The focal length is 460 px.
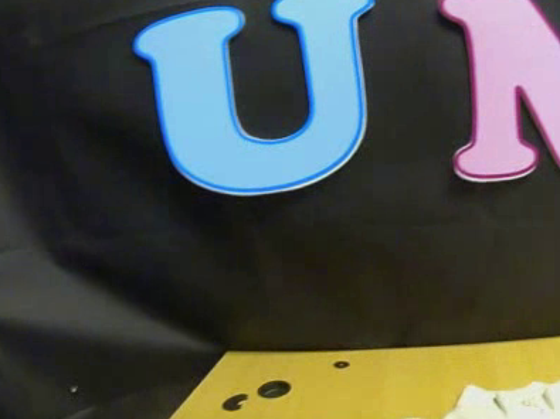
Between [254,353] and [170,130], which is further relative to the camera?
[254,353]

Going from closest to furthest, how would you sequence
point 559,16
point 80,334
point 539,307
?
1. point 559,16
2. point 539,307
3. point 80,334

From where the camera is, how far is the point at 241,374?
71.7 cm

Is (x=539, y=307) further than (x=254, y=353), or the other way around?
(x=254, y=353)

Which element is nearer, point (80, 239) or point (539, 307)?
point (539, 307)

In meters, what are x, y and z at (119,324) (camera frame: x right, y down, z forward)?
(-0.298, 0.223, 0.765)

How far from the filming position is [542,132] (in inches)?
20.40

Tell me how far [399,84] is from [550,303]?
17.22 inches

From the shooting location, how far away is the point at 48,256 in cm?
73.7

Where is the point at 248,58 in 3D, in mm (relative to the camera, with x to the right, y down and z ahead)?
(-50, -236, 596)

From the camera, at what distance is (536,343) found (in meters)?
0.612

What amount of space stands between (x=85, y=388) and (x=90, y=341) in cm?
9.9

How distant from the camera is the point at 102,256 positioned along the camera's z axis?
0.737 meters

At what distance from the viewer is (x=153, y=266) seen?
72.7cm

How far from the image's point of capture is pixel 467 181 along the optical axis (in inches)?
22.58

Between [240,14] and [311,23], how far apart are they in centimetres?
10.1

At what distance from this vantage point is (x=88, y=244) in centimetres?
73.5

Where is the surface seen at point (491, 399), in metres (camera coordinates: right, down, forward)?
(0.260, 0.270, 0.477)

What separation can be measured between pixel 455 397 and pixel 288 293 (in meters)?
0.313

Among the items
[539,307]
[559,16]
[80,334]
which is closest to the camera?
[559,16]

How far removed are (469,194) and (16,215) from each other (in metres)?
0.749

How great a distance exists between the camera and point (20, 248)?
28.24 inches

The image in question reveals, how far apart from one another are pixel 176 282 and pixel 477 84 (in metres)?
0.567
